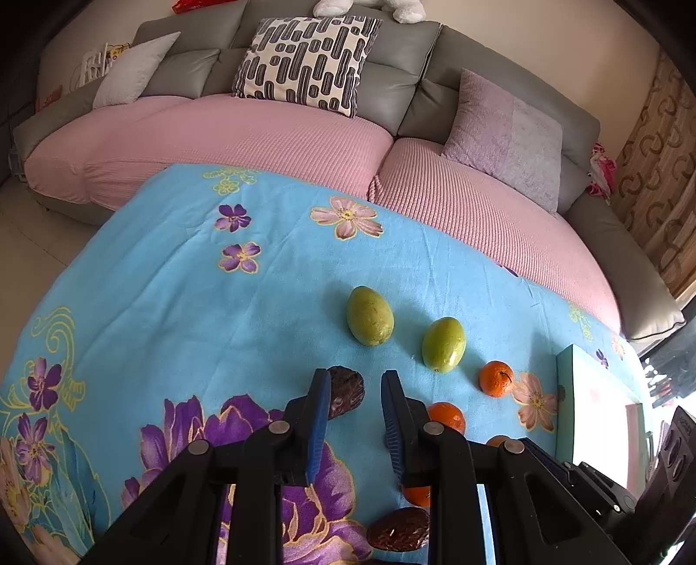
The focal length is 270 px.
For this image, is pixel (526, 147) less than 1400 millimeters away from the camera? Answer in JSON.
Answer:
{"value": true}
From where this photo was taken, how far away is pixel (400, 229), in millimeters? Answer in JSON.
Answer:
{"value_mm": 333}
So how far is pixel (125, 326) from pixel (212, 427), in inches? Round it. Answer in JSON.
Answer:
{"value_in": 4}
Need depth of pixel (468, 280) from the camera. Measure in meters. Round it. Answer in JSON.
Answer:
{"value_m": 0.31}
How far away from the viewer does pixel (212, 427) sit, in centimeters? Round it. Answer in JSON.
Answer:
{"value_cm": 14}
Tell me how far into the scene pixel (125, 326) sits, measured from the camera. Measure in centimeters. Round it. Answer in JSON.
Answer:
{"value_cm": 16}
